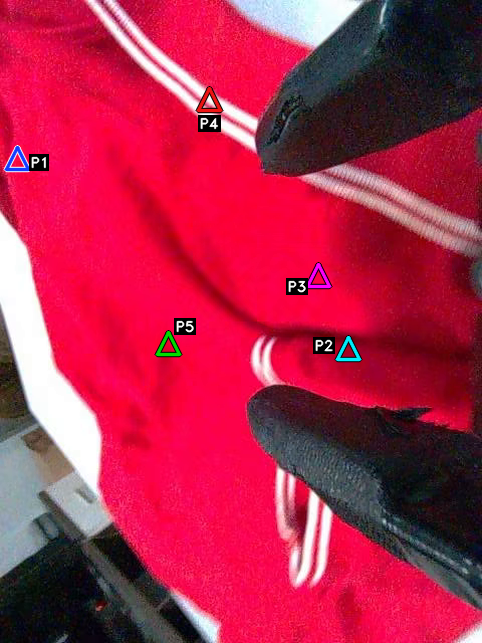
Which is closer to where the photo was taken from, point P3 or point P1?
Point P3.

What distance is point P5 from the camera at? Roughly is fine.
22 cm.

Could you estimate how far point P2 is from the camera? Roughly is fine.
12 cm.

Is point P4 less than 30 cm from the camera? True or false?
True.

